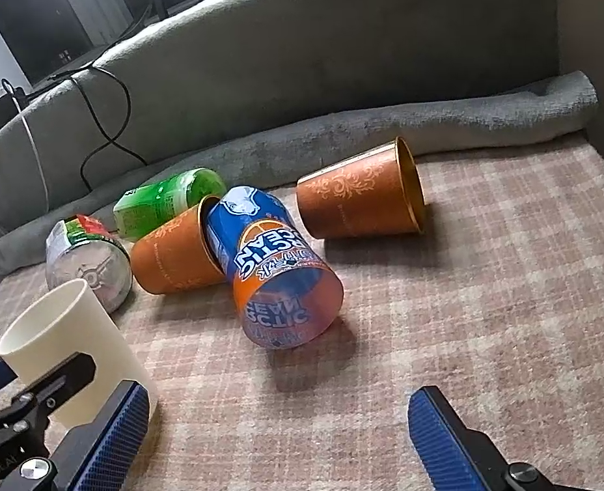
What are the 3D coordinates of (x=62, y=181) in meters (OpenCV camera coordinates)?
(-0.329, -0.096, 0.481)

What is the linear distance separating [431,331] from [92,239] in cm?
28.3

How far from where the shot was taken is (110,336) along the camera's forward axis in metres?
0.215

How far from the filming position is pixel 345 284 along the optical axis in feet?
0.940

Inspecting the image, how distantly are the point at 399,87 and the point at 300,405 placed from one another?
312mm

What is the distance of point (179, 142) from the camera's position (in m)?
0.438

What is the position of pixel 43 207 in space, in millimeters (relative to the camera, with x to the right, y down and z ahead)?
(-387, -66, 515)

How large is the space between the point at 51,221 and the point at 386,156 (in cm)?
45.4

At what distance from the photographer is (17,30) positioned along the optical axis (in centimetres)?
71.7

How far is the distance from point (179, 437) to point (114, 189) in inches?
13.57

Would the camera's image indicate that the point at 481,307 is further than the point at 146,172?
No

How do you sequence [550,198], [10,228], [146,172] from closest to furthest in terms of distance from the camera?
[550,198], [146,172], [10,228]

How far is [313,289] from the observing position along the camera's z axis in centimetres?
23.8

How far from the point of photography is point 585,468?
13.7 cm

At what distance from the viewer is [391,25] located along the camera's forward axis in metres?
0.332

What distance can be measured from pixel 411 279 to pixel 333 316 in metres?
0.061

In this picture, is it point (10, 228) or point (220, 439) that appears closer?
point (220, 439)

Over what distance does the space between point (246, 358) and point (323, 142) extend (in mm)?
217

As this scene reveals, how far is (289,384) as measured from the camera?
23.7 centimetres

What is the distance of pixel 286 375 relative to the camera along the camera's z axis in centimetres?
24.4

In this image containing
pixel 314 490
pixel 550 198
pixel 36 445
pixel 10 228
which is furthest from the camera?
pixel 10 228

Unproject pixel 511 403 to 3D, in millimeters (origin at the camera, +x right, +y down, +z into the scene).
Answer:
(112, 80, 179)

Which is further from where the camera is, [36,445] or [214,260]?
[214,260]
